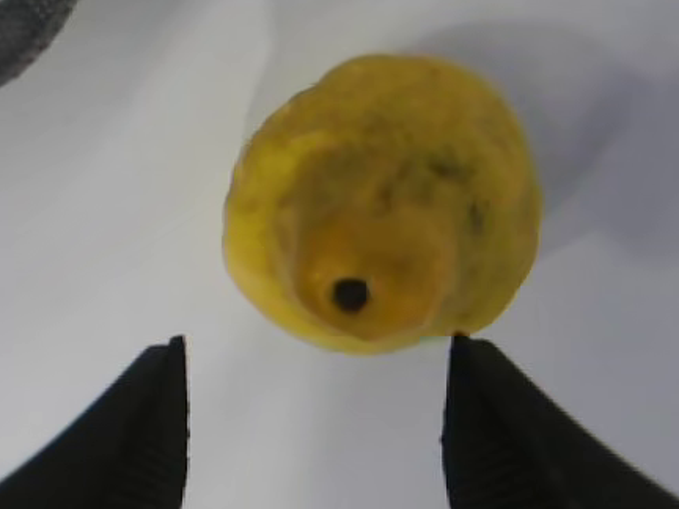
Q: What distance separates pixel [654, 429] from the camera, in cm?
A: 24.6 cm or so.
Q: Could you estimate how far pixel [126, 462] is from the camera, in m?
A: Maybe 0.086 m.
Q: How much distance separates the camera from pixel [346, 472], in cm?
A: The depth is 23.3 cm.
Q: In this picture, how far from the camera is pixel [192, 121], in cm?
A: 20.2 cm, roughly.
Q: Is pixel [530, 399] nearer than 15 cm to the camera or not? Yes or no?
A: Yes.
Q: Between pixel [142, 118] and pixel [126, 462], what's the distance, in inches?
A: I'd say 5.2 in.
